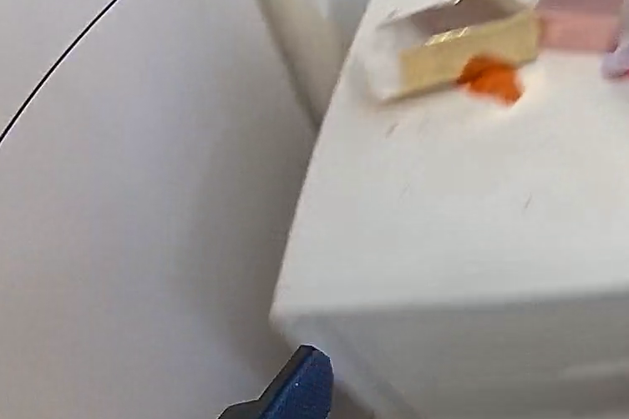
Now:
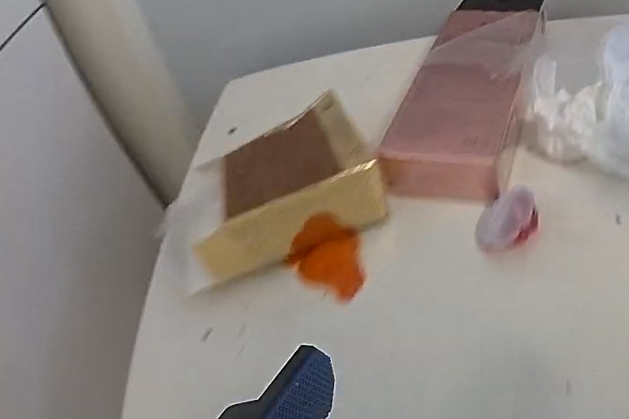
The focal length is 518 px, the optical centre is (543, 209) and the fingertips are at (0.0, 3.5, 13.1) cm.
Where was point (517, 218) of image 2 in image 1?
out of view
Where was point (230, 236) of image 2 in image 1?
[427, 53]
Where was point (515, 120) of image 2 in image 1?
[628, 1]
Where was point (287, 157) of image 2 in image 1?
[465, 12]
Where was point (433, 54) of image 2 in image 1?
out of view
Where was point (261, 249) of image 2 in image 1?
[447, 66]
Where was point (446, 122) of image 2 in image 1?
out of view
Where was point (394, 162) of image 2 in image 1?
[545, 20]
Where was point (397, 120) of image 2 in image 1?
out of view
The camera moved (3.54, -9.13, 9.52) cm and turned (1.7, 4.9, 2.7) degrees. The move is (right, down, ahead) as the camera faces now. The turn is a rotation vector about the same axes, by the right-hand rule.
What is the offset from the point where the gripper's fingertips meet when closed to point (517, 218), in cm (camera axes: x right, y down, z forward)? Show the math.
In image 1: out of view, so can't triangulate
Depth by eye ≈ 22.7 cm
Right of the camera = (x - centre x) * depth / focal length = (517 - 543) * 22.7 / 518 = -1.1 cm
Down from the camera = (y - centre y) * depth / focal length = (218 - 209) * 22.7 / 518 = 0.4 cm
From the fingertips = (right, down, depth) - fingertips = (-1.1, 0.4, 22.7) - (0.0, 3.5, 13.1) = (-1.1, -3.1, 9.6) cm
Between the fingers? no
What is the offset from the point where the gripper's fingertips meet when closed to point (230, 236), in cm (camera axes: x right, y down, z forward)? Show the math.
In image 1: (427, 53)
Lens distortion: too large to triangulate
Depth by eye ≈ 19.1 cm
Right of the camera ≈ -13.3 cm
Down from the camera ≈ 1.2 cm
From the fingertips = (right, down, depth) - fingertips = (-13.3, 1.2, 19.1) - (0.0, 3.5, 13.1) = (-13.3, -2.3, 6.0) cm
Between the fingers? no
